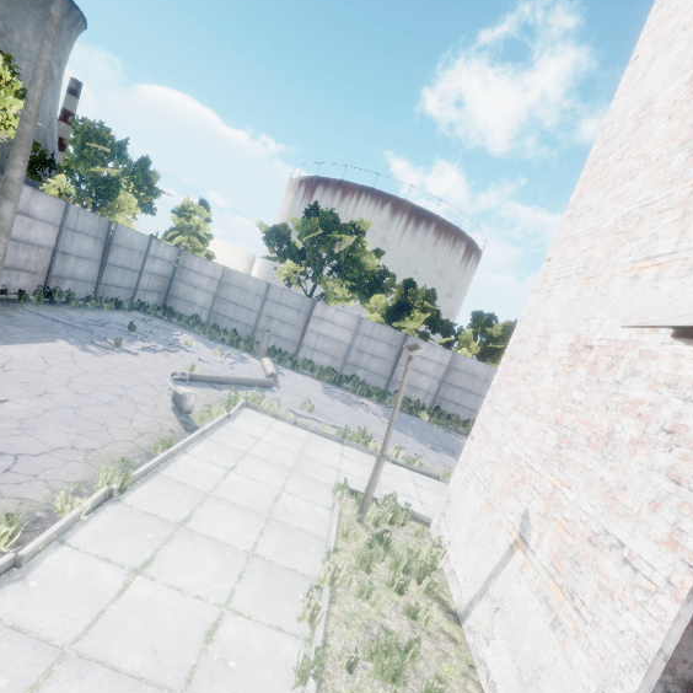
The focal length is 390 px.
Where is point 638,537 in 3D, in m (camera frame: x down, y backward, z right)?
(1.56, -3.20, 2.36)

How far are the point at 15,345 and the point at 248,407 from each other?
5696mm

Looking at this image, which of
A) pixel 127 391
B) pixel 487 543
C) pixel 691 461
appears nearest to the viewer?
pixel 691 461

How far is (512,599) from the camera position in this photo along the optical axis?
4398 millimetres

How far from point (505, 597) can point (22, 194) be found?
16752 millimetres

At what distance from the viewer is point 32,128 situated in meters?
10.4

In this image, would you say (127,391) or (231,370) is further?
(231,370)

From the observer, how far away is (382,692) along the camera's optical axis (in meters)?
3.74

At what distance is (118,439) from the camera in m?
6.61

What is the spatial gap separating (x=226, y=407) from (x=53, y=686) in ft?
24.0

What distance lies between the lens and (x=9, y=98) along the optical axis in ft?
51.3

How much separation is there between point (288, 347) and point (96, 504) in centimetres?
1902

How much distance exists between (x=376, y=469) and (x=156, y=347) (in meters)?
10.3

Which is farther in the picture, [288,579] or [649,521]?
[288,579]

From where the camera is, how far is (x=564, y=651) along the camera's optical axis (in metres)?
3.43

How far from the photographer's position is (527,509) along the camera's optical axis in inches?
190

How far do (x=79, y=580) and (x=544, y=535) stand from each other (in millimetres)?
4865

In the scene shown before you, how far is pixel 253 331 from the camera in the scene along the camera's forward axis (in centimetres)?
2369

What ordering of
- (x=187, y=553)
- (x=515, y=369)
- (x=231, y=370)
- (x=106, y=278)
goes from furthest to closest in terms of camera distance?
(x=106, y=278), (x=231, y=370), (x=515, y=369), (x=187, y=553)

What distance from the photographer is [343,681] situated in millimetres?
3698

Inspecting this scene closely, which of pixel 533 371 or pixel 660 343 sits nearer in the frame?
pixel 660 343

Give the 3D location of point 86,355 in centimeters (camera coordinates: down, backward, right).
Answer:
(27, -1023, -694)

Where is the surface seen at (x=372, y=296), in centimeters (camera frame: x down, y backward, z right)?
(-366, -2989, 190)
